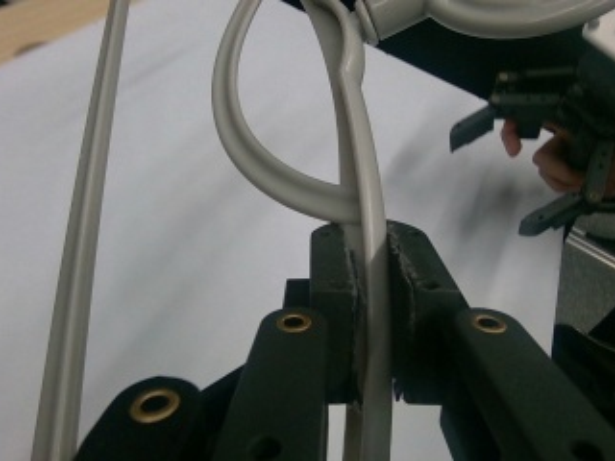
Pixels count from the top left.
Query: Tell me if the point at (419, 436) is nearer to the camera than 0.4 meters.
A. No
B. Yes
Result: B
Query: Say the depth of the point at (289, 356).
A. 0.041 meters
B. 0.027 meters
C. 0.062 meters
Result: C
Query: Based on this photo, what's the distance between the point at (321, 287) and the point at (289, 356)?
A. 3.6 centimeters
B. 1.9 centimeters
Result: B
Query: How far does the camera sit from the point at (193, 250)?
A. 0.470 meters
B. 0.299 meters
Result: B
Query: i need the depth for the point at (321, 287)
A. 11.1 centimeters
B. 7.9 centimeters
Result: B
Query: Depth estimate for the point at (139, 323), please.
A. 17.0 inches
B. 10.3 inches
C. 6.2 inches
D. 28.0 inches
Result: B
